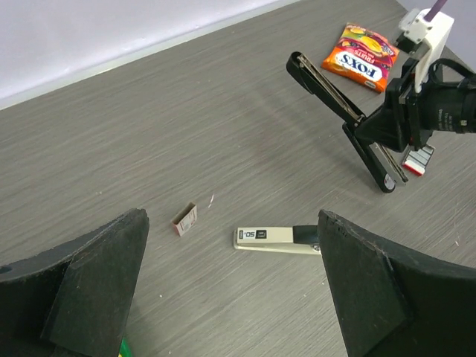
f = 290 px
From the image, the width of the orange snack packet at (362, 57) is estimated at 123 millimetres.
